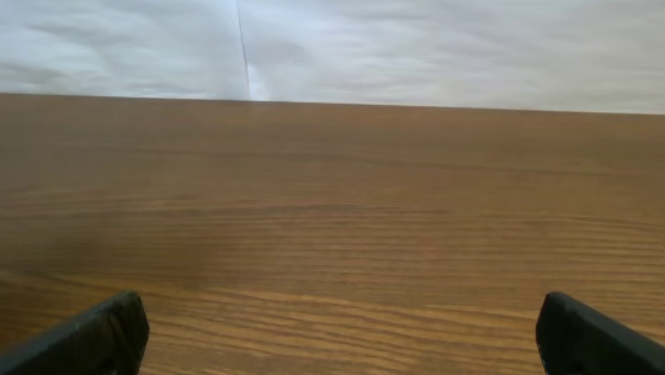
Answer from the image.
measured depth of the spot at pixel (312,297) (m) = 0.321
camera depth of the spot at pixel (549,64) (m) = 0.559
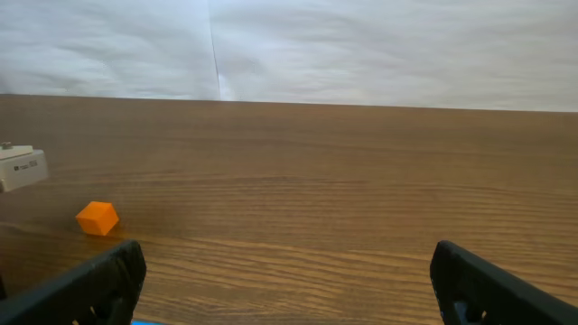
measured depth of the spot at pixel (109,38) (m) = 0.601
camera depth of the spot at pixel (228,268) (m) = 0.295
